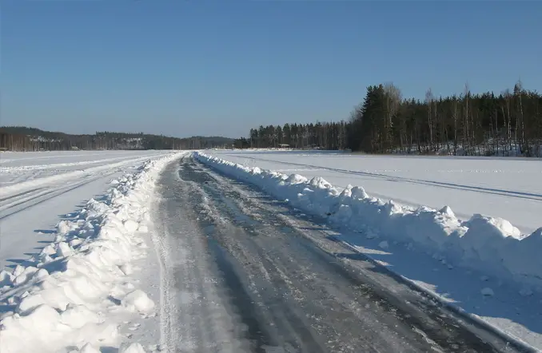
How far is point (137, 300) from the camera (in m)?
4.832
